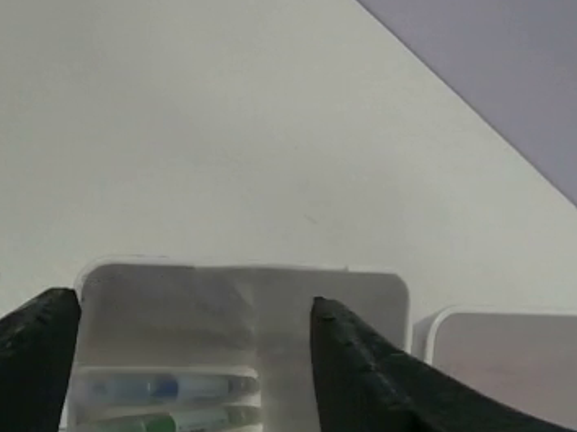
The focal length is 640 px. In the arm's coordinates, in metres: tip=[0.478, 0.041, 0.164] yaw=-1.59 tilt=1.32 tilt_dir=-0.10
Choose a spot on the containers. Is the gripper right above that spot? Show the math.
Containers: pixel (240, 300)
Where the gripper would land: (99, 410)
Error right in the image ≈ 0.022 m
Error up in the image ≈ 0.013 m
Image right, in the arm's axes = (cos(yaw), sin(yaw)) = (cos(-1.59), sin(-1.59)) = (-0.019, -1.000)
Image up, in the arm's axes = (-sin(yaw), cos(yaw)) = (1.000, -0.019)
Move = error right * image right + error up * image up = 0.022 * (-0.019, -1.000) + 0.013 * (1.000, -0.019) = (0.013, -0.022) m
Target = tip + move = (0.478, 0.041) + (0.013, -0.022) = (0.491, 0.019) m
Distance to move = sqrt(0.013^2 + (-0.022)^2) = 0.026 m
Lined up (within 0.02 m)? 0.026 >= 0.02, so no
